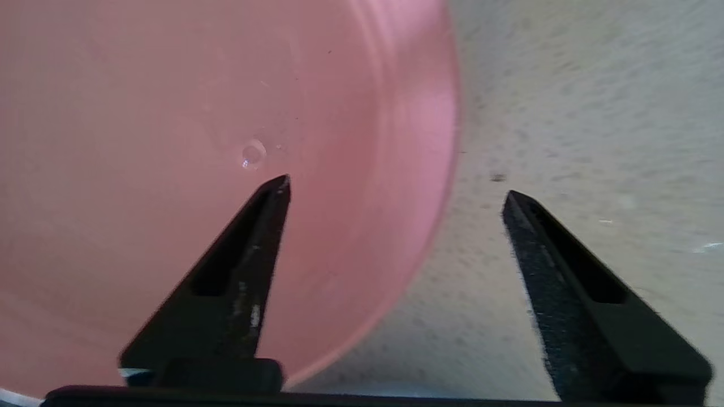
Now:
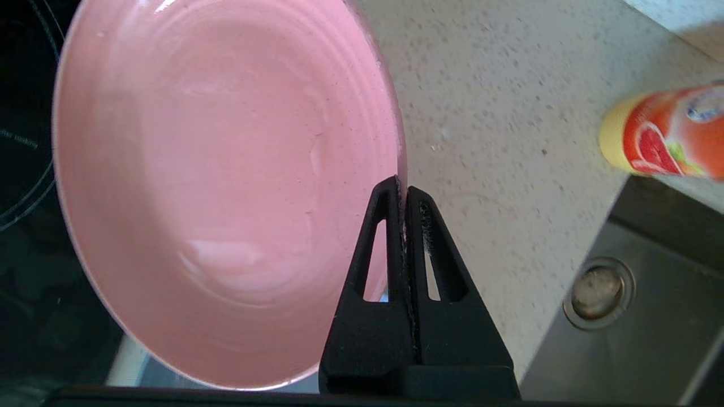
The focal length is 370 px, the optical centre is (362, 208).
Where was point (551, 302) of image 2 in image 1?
out of view
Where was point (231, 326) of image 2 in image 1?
out of view
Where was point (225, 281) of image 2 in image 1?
out of view
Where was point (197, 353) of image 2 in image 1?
out of view
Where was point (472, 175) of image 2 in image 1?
[646, 263]
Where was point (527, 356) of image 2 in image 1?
out of view
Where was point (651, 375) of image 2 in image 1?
out of view
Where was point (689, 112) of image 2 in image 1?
out of view
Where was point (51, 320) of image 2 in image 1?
out of view
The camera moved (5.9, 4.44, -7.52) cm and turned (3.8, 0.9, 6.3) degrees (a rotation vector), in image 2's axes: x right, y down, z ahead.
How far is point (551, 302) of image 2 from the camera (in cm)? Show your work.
Same point in image 1: out of view, so can't triangulate
Depth ≈ 27.6 cm
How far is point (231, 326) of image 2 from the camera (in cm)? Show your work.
Same point in image 1: out of view, so can't triangulate
Depth ≈ 18.0 cm
